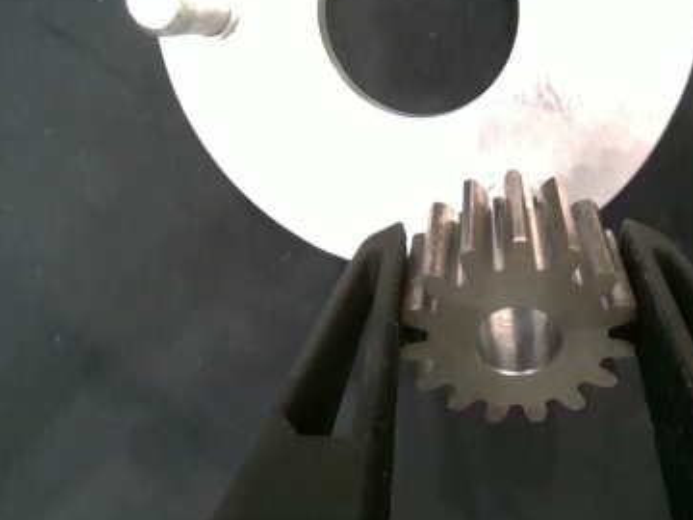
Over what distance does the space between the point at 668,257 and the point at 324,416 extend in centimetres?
6.1

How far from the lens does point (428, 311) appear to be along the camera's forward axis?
0.102 meters

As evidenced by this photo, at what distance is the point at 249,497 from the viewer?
0.071 metres

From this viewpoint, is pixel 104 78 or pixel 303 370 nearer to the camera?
pixel 303 370

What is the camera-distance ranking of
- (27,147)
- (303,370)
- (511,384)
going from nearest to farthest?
1. (303,370)
2. (511,384)
3. (27,147)

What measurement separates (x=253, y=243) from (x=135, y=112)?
0.050 m

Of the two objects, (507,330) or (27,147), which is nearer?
(507,330)

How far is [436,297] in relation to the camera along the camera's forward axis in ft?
0.330

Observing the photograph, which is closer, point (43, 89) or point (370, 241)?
point (370, 241)

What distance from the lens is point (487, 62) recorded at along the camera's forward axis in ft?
0.527

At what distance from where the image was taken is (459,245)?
0.107 metres

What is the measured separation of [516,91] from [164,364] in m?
0.148

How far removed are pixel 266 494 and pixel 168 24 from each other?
0.115 meters

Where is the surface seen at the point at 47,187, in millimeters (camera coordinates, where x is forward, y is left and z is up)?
(212, 91, 22)

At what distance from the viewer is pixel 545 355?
106 millimetres

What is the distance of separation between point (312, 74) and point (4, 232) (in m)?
0.120

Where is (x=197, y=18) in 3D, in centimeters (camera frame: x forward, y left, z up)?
(15.7, 3.4, 5.7)

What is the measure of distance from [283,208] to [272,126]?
2.3 cm

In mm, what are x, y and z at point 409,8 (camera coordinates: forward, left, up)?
(162, -17, 65)

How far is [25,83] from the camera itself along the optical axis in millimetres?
201

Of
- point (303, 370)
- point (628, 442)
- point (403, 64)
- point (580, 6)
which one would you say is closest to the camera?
point (303, 370)

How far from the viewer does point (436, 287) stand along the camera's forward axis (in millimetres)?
100

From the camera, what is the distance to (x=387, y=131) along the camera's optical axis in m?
0.170
